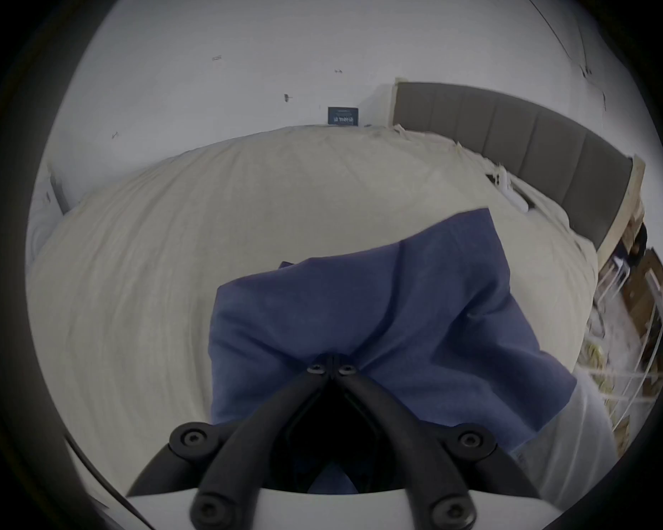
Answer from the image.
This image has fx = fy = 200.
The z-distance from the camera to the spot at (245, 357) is 10.6 centimeters.
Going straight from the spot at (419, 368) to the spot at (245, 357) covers 11.3 centimeters.
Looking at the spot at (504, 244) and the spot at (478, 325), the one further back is the spot at (504, 244).
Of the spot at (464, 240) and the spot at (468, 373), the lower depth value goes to the spot at (468, 373).
